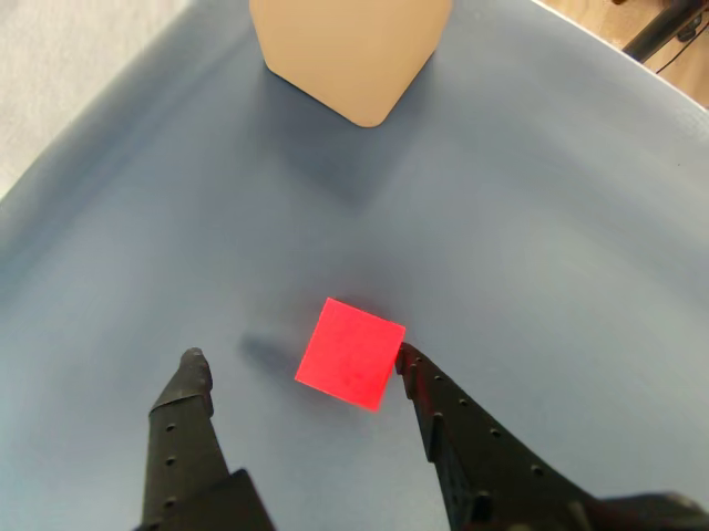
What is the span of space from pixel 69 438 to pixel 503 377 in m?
0.22

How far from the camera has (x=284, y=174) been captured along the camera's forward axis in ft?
0.47

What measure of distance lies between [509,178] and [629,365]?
0.12m

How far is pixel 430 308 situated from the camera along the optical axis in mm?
141

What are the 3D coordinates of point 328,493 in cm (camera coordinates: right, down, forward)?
(-0.9, 11.3, 13.5)

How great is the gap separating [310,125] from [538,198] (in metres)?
0.13

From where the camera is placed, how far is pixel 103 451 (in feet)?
0.44

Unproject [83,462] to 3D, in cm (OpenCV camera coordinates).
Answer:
(-13.1, 9.8, 13.3)

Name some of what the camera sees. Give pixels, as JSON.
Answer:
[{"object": "red cube", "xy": [349, 353]}, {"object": "pale floor", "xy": [65, 65]}]

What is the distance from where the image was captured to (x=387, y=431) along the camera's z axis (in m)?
0.14

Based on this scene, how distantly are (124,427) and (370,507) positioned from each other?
12.8 centimetres

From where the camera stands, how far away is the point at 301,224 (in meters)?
0.14

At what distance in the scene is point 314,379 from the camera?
0.12 metres

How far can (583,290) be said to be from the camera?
0.14 m

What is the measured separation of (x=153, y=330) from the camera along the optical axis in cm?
13.8
